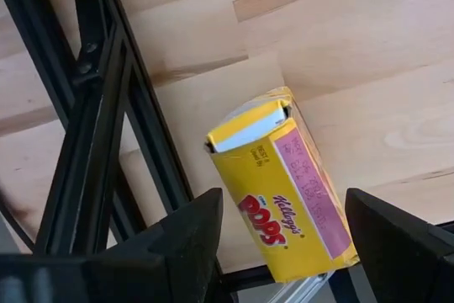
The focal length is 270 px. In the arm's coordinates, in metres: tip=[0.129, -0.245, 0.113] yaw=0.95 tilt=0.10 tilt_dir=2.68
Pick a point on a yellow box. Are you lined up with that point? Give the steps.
Yellow box: at (260, 143)
Spot straight below the gripper: (287, 198)
Offset right in the image ≈ -0.010 m
Offset up in the image ≈ 0.023 m
Image right, in the arm's axes = (cos(yaw), sin(yaw)) = (cos(0.95), sin(0.95)) = (0.582, 0.813)
Image up, in the arm's axes = (-sin(yaw), cos(yaw)) = (-0.813, 0.582)
Move = offset right × image right + offset up × image up = -0.010 × (0.582, 0.813) + 0.023 × (-0.813, 0.582) = (-0.025, 0.005) m
New position = tip + move = (0.129, -0.245) + (-0.025, 0.005) = (0.104, -0.240) m
Distance to move = √((-0.025)² + 0.005²) = 0.025 m
Lined up (within 0.02 m)? 0.025 ≥ 0.02, so no
